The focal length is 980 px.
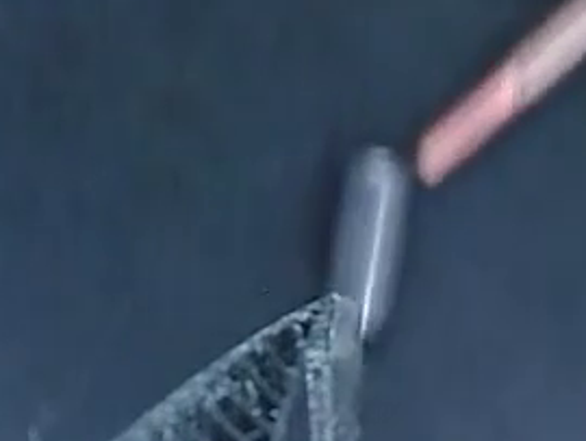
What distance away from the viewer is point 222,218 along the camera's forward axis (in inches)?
9.29

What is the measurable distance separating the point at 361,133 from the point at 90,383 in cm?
9.2

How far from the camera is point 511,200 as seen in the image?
220 millimetres

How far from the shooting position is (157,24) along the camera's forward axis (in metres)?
0.229

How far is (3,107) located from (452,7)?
0.351 ft

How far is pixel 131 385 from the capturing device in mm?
250

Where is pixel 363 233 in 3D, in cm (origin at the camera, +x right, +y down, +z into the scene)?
(1.5, 0.3, 21.5)

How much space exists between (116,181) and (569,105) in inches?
4.23

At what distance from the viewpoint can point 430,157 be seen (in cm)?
21.9

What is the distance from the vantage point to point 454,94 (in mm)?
220

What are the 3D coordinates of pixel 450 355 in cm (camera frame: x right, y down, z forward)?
(3.7, 3.2, 23.2)

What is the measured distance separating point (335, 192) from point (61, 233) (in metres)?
0.067

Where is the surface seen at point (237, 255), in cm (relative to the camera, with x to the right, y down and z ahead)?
(-1.3, 0.8, 23.7)

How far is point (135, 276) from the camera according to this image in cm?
24.3

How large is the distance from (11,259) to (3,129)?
32 mm

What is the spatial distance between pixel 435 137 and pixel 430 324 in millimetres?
46

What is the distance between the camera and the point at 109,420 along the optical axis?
254 mm

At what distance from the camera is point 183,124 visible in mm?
233
